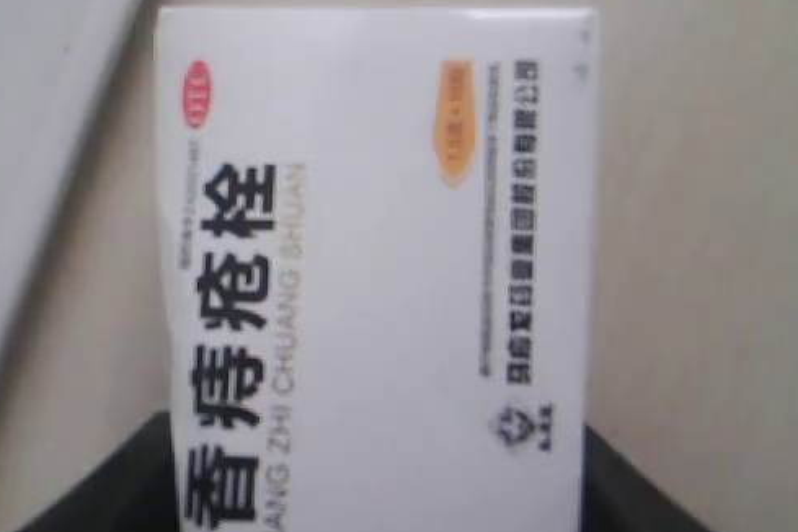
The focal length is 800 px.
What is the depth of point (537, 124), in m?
0.09
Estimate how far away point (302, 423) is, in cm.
8.7
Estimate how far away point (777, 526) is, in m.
0.12
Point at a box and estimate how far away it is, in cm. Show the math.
Position in the image: (371, 279)
Edge pixels: (172, 346), (588, 346)
Size in the image = 588 - 172 = 416 px
True size ≈ 4.5 cm
Distance from the camera = focal length × true size / size in the image = 800 × 4.5 / 416 = 8.7 cm
